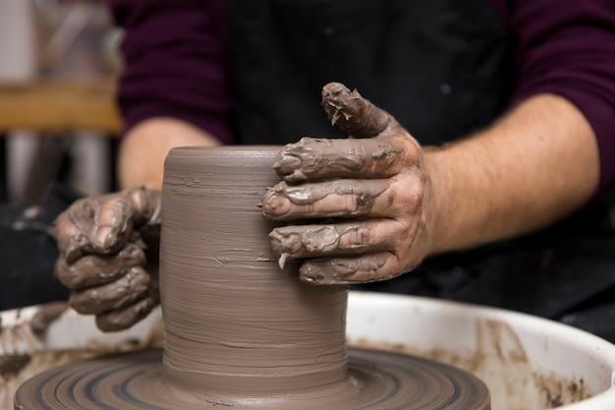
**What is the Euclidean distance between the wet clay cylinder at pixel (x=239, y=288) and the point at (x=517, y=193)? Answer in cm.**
About 31.4 centimetres, straight-line.

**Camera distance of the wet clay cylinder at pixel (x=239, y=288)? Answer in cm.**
Around 82.7 centimetres.

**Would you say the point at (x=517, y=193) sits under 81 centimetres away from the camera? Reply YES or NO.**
NO

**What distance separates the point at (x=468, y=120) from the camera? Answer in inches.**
It's about 48.0 inches away.

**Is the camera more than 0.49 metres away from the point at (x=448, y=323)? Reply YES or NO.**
YES

